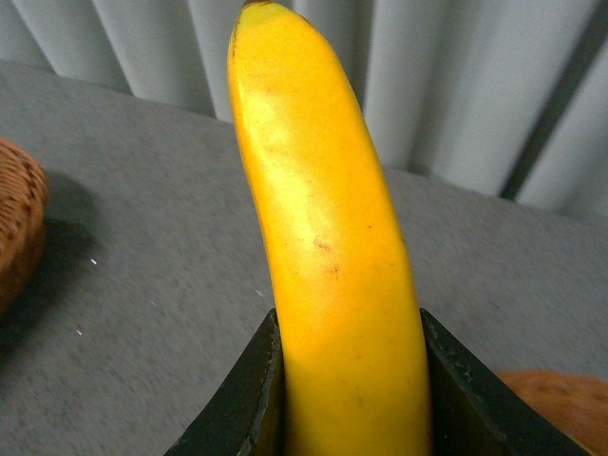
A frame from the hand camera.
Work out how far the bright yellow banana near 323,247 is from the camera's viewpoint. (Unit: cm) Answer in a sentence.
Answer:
The range from the camera to the bright yellow banana near 323,247 is 7.7 centimeters.
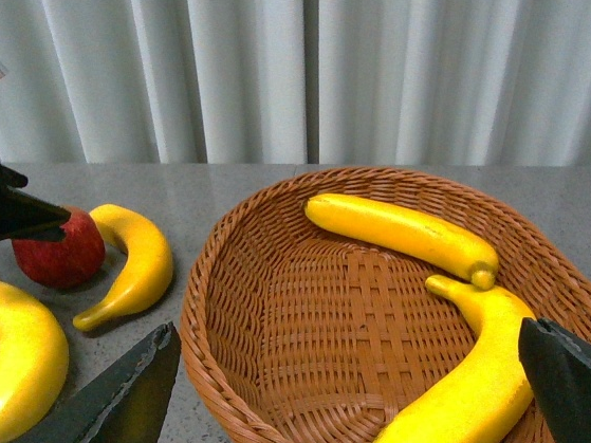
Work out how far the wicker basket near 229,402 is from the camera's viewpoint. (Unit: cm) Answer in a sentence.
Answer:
The range from the camera to the wicker basket near 229,402 is 19.3 centimeters.
